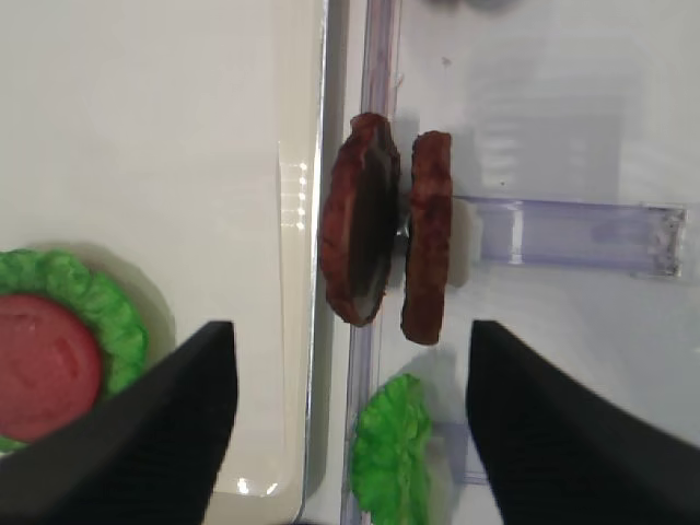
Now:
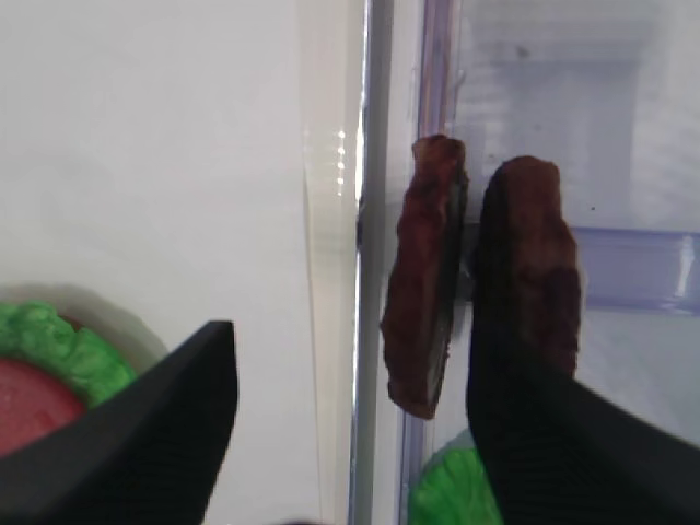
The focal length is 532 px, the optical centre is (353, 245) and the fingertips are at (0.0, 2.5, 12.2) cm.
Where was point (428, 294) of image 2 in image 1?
[348, 212]
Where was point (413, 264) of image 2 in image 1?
[339, 192]
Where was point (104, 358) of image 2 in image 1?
[112, 295]
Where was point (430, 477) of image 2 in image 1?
[374, 402]
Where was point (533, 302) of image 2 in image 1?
[419, 218]
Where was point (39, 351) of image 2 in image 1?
[60, 291]
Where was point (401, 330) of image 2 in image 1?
[330, 240]
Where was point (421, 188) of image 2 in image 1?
[349, 144]
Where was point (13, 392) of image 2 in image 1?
[37, 323]
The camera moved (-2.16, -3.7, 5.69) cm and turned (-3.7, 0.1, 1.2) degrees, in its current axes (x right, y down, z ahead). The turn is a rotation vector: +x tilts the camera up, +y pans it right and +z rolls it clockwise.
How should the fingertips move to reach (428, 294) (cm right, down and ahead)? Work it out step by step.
In image 1: (348, 212)
Lens distortion: small
With the camera's turn undone = (348, 212) rotated by (3.7, -0.1, -1.2) degrees = (346, 177)
Parallax in y = 177 - 294 = -117 px
Pixels from centre = 177 - 245 = -68 px
Depth = (focal length * move down - pixels from centre * move ahead) / parallax = (532 * (-3.7) - (-68) * 5.69) / (-117) = (-1968.4 - (-386.92)) / (-117) = -1581.48 / (-117) = 13.5 cm
Right of the camera = (x - centre x) * depth / focal length = (428 - 353) * 13.5 / 532 = 1.9 cm
Down from the camera = (y - centre y) * depth / focal length = (294 - 245) * 13.5 / 532 = 1.2 cm
Offset = (right, down, depth) - fingertips = (1.9, 1.2, 13.5) - (0.0, 2.5, 12.2) = (1.9, -1.3, 1.3) cm
Between the fingers? no
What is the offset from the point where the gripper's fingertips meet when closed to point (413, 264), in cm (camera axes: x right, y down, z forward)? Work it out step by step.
In image 1: (339, 192)
Lens distortion: small
With the camera's turn undone = (339, 192) rotated by (3.7, -0.1, -1.2) degrees = (336, 157)
Parallax in y = 157 - 264 = -107 px
Pixels from centre = 157 - 245 = -88 px
Depth = (focal length * move down - pixels from centre * move ahead) / parallax = (532 * (-3.7) - (-88) * 5.69) / (-107) = (-1968.4 - (-500.72)) / (-107) = -1467.68 / (-107) = 13.7 cm
Right of the camera = (x - centre x) * depth / focal length = (413 - 353) * 13.7 / 532 = 1.5 cm
Down from the camera = (y - centre y) * depth / focal length = (264 - 245) * 13.7 / 532 = 0.5 cm
Offset = (right, down, depth) - fingertips = (1.5, 0.5, 13.7) - (0.0, 2.5, 12.2) = (1.5, -2.0, 1.5) cm
Between the fingers? no
